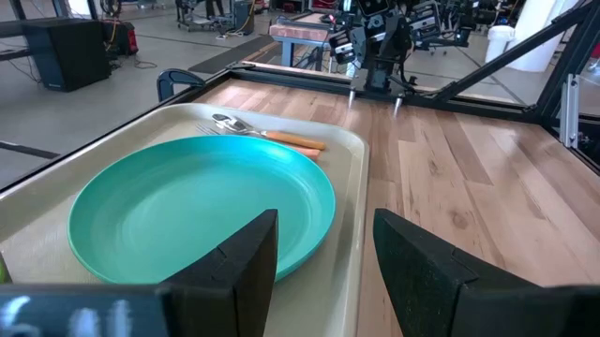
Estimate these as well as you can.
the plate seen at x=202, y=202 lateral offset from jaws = Left: 12.2 centimeters.
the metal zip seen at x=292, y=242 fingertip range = No metal zip in this image.
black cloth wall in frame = No.
